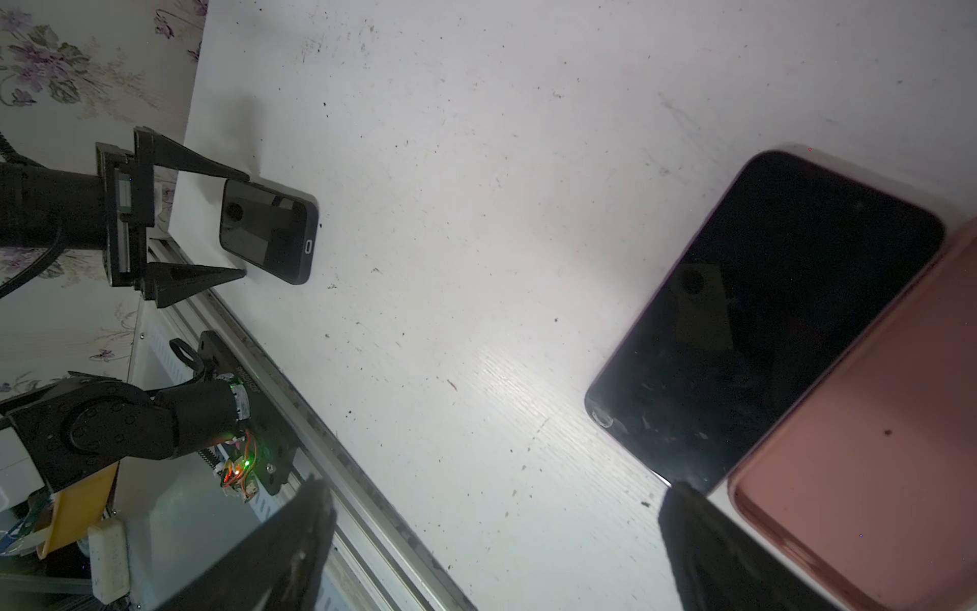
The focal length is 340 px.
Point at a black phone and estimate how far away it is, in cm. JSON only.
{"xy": [269, 221], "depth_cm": 32.9}
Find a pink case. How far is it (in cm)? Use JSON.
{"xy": [856, 487], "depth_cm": 14.4}
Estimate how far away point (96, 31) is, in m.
0.389
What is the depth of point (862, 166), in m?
0.142
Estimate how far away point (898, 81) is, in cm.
13.6
